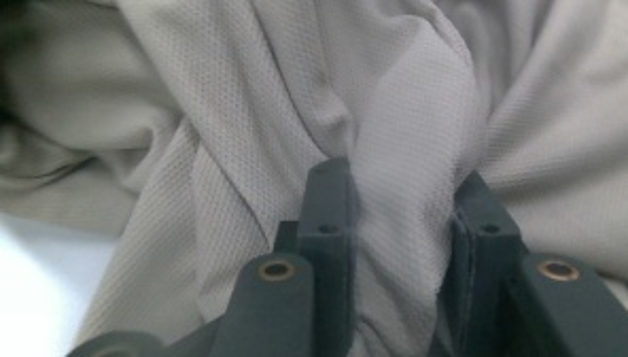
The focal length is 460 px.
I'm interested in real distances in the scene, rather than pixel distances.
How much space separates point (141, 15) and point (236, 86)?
23 millimetres

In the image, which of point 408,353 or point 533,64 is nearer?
point 408,353

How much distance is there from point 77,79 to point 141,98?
0.65 inches

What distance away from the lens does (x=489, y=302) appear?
7.3 centimetres

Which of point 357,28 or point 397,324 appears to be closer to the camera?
point 397,324

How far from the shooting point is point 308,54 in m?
0.11

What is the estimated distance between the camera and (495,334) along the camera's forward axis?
0.242 ft

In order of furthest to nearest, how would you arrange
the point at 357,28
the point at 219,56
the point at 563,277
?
the point at 357,28 → the point at 219,56 → the point at 563,277

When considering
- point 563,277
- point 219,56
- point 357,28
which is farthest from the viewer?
point 357,28

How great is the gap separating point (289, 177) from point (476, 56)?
7.1 cm

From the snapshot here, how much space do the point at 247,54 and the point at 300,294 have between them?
56mm

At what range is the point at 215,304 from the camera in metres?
0.09

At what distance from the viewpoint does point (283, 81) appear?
106 millimetres

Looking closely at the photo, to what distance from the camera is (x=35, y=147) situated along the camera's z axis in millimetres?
135

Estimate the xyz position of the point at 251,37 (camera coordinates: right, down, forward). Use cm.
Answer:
(-1.3, -3.0, 9.9)

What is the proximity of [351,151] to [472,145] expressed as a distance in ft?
0.09

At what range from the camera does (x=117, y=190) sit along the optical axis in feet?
0.43

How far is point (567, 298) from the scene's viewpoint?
60mm

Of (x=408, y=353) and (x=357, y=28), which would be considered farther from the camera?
(x=357, y=28)

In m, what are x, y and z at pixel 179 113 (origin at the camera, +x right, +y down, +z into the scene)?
(-0.036, -0.017, 0.127)

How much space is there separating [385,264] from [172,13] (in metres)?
0.07

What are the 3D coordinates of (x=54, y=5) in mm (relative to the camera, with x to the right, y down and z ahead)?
(-65, -44, 119)

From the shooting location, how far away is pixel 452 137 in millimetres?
88
